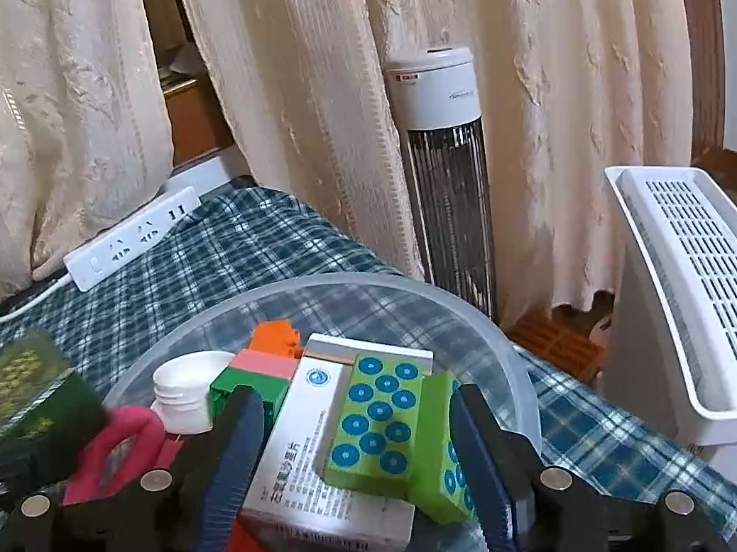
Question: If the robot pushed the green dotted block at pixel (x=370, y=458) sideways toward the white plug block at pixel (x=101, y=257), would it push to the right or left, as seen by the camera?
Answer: Left.

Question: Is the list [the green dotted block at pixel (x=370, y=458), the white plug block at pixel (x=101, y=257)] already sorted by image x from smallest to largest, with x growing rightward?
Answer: No.

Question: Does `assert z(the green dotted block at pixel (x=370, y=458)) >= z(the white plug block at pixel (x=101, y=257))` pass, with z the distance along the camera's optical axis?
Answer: No.

